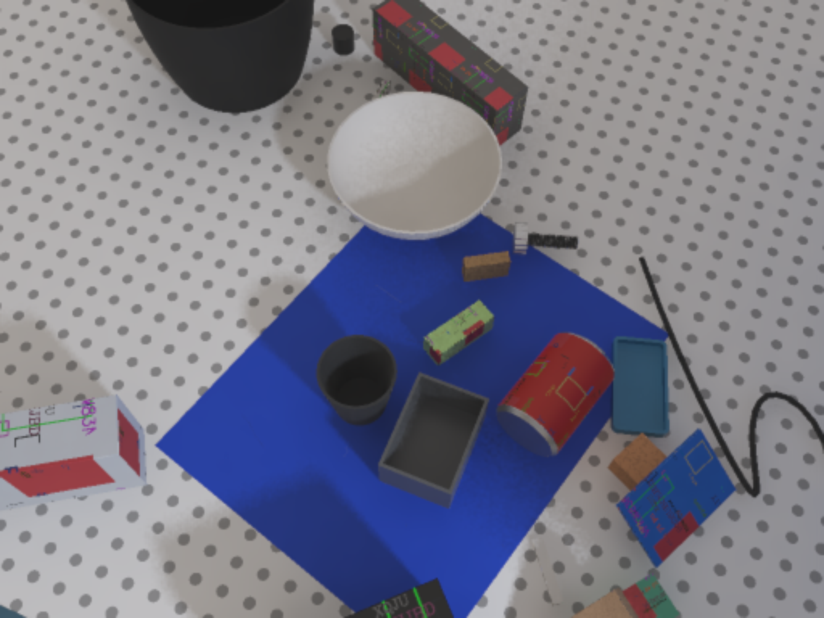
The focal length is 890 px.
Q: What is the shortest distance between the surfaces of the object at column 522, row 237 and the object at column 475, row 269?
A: 9 mm.
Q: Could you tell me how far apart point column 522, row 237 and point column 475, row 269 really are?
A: 64 mm.
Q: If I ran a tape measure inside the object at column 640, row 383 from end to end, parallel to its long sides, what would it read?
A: 99 mm.
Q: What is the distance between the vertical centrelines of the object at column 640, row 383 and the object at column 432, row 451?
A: 228 mm.
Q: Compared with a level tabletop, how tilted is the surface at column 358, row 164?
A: 43°.
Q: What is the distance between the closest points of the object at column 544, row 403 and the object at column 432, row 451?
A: 9 mm.
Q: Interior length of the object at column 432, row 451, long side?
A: 97 mm.
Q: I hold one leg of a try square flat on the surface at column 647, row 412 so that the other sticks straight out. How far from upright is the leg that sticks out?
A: 0°.
